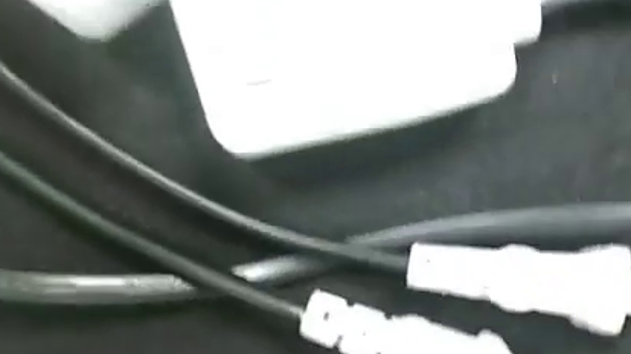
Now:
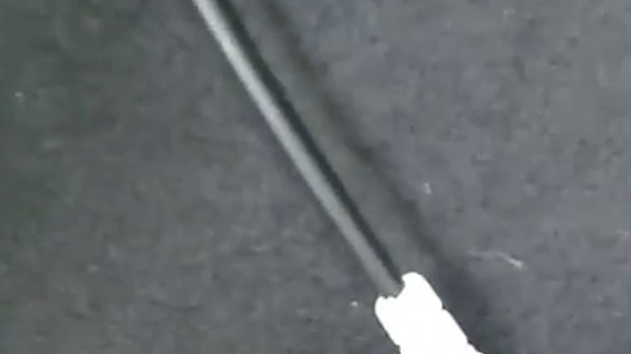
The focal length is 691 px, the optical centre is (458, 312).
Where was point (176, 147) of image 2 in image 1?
out of view
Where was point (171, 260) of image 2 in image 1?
out of view
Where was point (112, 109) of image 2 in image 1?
out of view
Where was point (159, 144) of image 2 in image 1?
out of view
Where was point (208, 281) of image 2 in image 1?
out of view
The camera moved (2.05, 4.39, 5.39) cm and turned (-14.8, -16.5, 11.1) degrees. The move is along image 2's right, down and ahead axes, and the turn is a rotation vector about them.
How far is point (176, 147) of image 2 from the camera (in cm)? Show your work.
Same point in image 1: out of view, so can't triangulate
Estimated depth ≈ 10.4 cm
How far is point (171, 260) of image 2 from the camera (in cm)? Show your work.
Same point in image 1: out of view, so can't triangulate
Estimated depth ≈ 11.1 cm
